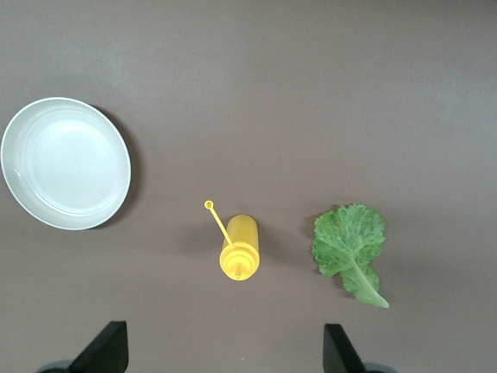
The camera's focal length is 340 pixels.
Hit the green lettuce leaf sideways toward the farthest side edge of the frame. Which way is that, left or right?
Left

Seen from the camera, is the motion left or right when the hand shifts sideways from where the yellow squeeze bottle at (x=240, y=257) is to where the green lettuce leaf is?
Right

